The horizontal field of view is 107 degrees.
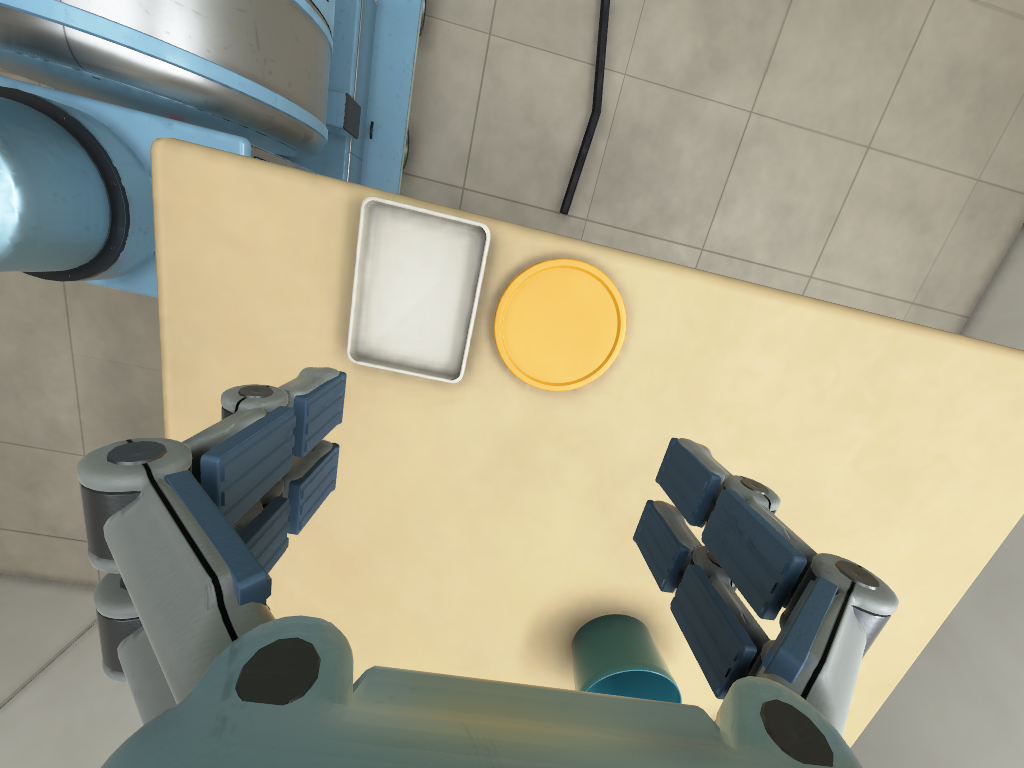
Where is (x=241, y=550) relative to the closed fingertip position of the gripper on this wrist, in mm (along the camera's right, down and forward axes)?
(-36, -5, -90)

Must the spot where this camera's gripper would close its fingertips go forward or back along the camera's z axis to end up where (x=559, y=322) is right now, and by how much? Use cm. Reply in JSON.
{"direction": "forward", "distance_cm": 15.3}

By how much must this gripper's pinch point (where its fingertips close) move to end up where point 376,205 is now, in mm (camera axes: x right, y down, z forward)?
(-92, -156, 125)

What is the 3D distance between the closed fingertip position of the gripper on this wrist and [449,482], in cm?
21.7

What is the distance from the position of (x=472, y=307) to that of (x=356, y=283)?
85 mm

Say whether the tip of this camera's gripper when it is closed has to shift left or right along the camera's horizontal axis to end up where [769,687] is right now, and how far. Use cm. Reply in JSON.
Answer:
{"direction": "right", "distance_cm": 3.9}

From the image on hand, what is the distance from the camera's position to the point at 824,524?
1.233ft

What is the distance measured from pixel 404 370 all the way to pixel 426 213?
0.375 ft

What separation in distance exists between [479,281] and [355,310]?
0.310 feet

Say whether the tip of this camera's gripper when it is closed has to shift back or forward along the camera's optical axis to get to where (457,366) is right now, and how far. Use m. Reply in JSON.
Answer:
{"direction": "forward", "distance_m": 0.165}

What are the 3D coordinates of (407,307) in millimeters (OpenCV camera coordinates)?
(-81, -59, 295)

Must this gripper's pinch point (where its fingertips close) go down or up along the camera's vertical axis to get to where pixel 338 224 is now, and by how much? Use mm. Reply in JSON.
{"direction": "up", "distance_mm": 146}

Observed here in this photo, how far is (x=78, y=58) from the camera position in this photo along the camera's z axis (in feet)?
1.286

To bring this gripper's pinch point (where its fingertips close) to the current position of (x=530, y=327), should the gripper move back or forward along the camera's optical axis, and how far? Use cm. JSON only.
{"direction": "forward", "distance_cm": 15.3}

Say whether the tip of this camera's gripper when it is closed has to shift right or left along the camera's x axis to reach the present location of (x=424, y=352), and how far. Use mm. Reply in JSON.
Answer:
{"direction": "left", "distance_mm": 66}

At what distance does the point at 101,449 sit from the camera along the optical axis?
6.8cm

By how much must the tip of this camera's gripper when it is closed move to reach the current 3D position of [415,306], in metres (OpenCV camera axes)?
(-0.071, -0.090, 0.150)

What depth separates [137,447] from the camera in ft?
0.229

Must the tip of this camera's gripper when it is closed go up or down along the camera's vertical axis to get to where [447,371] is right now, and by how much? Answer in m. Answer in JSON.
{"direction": "up", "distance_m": 0.040}

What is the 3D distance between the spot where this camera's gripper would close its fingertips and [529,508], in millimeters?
231
